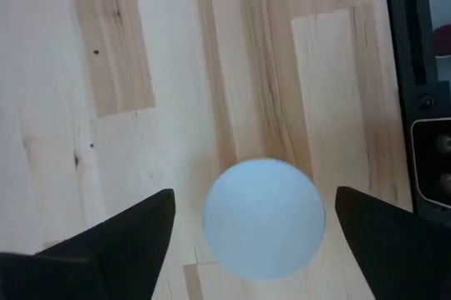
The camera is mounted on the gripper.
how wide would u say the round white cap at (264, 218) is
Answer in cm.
4.2cm.
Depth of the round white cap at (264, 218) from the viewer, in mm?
94mm.
